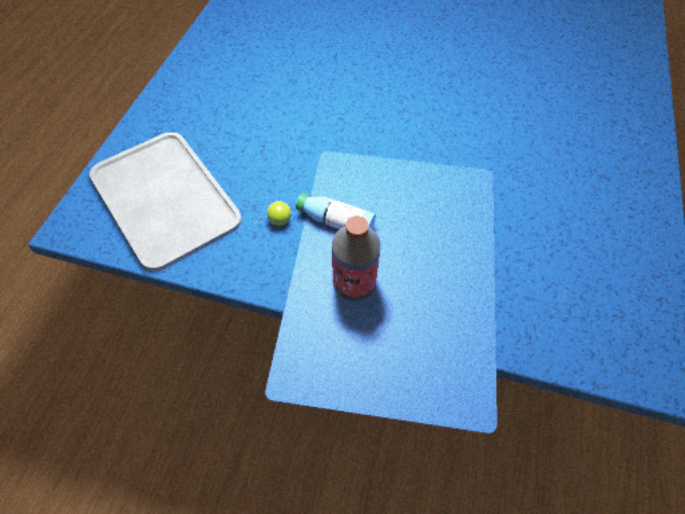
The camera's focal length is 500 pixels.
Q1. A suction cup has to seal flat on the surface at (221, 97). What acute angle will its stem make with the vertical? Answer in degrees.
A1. 0

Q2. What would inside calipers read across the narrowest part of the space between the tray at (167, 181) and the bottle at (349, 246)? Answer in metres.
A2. 0.183

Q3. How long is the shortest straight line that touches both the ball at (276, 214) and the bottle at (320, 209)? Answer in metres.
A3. 0.009

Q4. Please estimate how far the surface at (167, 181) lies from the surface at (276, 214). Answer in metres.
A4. 0.225

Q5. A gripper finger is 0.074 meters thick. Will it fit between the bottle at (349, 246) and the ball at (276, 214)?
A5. yes

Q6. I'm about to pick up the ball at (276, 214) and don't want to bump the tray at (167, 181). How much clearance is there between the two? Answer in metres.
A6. 0.045

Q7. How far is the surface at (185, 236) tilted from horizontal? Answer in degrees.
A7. 0

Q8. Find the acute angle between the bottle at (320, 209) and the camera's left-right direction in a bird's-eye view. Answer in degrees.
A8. 23

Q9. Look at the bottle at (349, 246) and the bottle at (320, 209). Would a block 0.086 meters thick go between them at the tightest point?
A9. no

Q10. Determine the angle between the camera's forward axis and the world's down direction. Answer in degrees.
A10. 32

